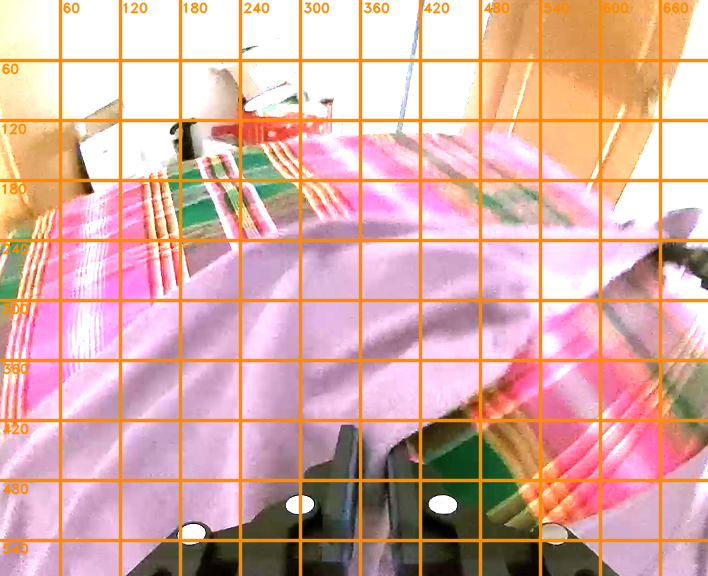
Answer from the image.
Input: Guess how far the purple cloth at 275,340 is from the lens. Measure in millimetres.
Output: 171
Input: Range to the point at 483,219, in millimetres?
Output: 310
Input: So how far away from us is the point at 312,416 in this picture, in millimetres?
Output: 150
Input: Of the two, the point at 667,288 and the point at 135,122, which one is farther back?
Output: point at 135,122
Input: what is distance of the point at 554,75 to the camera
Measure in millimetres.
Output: 1141
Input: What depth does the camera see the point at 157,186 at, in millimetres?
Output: 326
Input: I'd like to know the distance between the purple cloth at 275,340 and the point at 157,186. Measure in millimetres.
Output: 269
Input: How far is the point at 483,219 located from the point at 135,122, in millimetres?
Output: 1147
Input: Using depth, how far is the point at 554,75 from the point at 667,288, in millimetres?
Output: 1360
